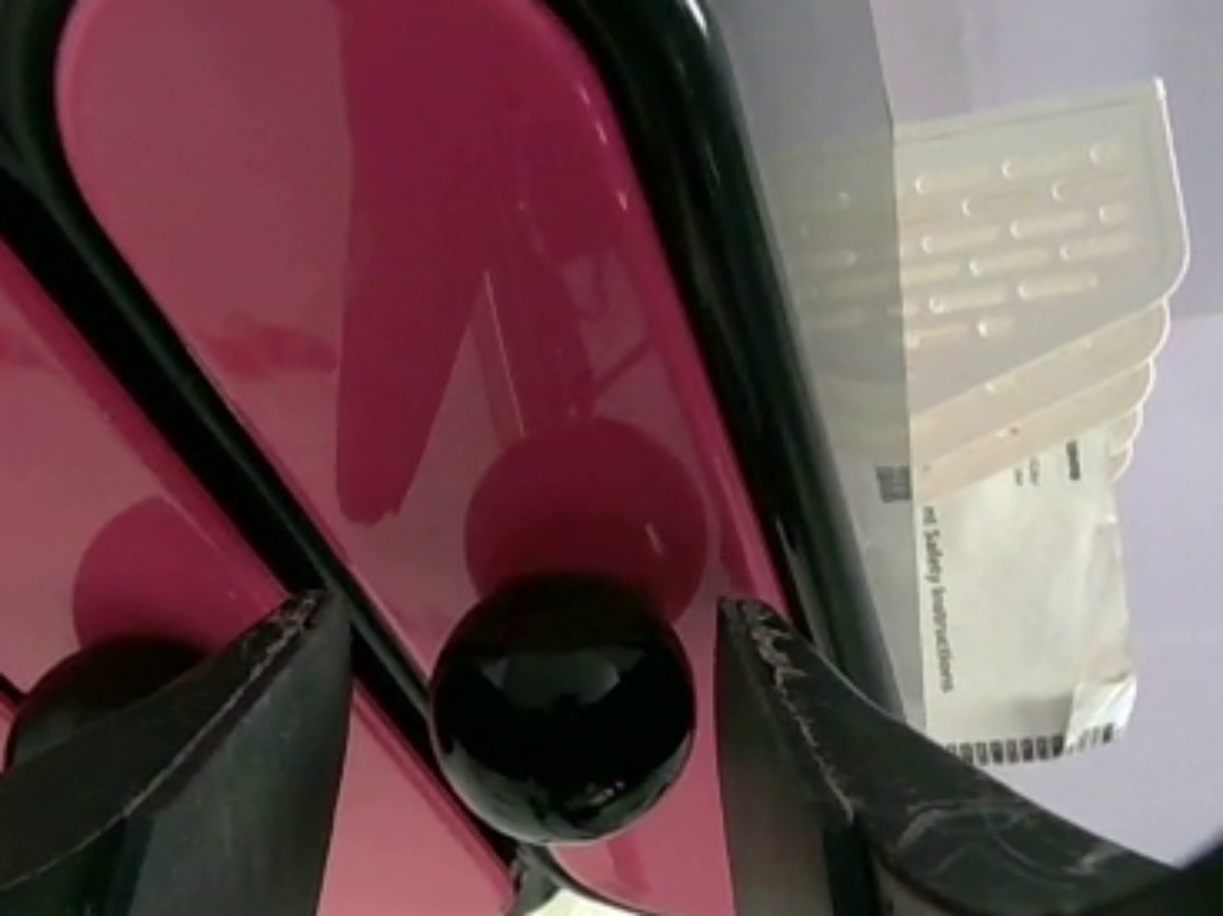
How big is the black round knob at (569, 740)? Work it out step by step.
Physical span ≈ 3.0 cm
Edges: (529, 581), (594, 840)
Apparent span = √((594 - 529)² + (840 - 581)²) = 267 px
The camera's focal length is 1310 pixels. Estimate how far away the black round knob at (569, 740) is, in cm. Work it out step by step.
Distance from the camera = focal length × physical span / apparent span = 1310 × 3.0 / 267 = 14.7 cm
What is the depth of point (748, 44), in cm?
11.6
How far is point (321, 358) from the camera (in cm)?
13.0
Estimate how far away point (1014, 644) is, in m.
0.683
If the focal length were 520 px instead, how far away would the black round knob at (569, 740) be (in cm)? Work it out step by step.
Distance from the camera = focal length × physical span / apparent span = 520 × 3.0 / 267 = 5.8 cm
